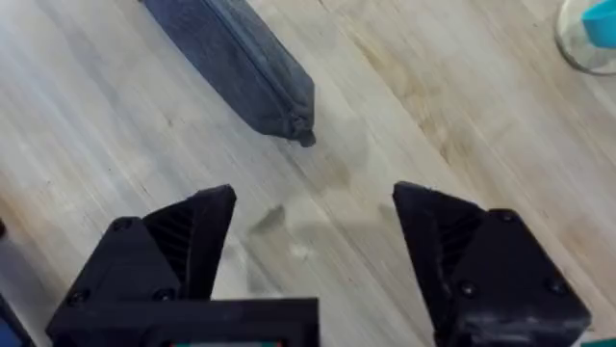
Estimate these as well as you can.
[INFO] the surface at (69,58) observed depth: 376 millimeters
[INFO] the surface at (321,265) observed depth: 368 millimeters
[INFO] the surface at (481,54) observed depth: 390 millimeters
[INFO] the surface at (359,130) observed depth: 379 millimeters
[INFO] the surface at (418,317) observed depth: 367 millimeters
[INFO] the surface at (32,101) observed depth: 371 millimeters
